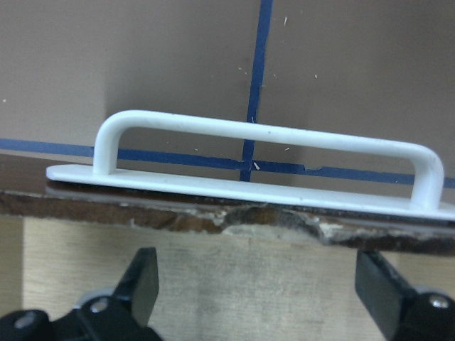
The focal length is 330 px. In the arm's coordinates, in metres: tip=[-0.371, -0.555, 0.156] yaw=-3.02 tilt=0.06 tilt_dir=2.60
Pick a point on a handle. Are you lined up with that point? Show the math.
Handle: pixel (427, 190)
Spot straight below the gripper: (241, 171)
Offset right in the image ~ 0.085 m
Offset up in the image ~ 0.026 m, ignoring height (the point only appears below the landing spot because of the viewpoint)
Image right, in the arm's axes = (cos(yaw), sin(yaw)) = (cos(-3.02), sin(-3.02)) = (-0.993, -0.121)
Image up, in the arm's axes = (-sin(yaw), cos(yaw)) = (0.121, -0.993)
Move = offset right * image right + offset up * image up = 0.085 * (-0.993, -0.121) + 0.026 * (0.121, -0.993) = (-0.081, -0.036) m
Target = tip + move = (-0.371, -0.555) + (-0.081, -0.036) = (-0.452, -0.591) m
Distance to move = sqrt((-0.081)**2 + (-0.036)**2) = 0.089 m
Lined up (within 0.02 m)? 0.089 >= 0.02, so no
